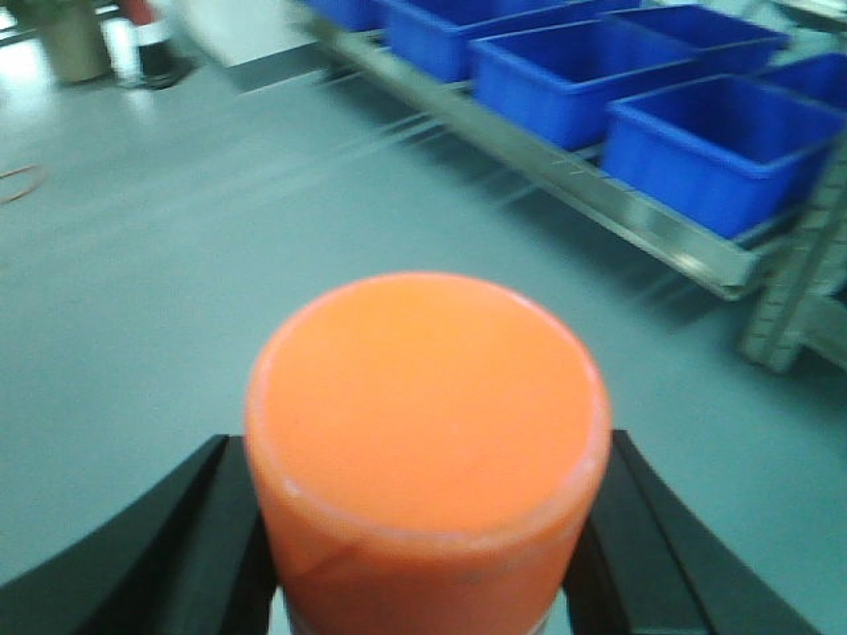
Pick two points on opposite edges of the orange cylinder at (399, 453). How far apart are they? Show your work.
Real size ~ 4.9 cm
Endpoints: (248, 453), (609, 453)
Size in pixels = 609 - 248 = 361 px
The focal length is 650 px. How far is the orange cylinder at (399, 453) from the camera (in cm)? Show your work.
Distance = focal length * real size / size in pixels = 650 * 4.9 / 361 = 8.8 cm
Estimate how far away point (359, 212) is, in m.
1.96
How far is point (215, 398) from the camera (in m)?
1.48
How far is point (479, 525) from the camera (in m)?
0.08
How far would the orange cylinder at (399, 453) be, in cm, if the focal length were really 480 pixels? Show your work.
Distance = focal length * real size / size in pixels = 480 * 4.9 / 361 = 6.5 cm
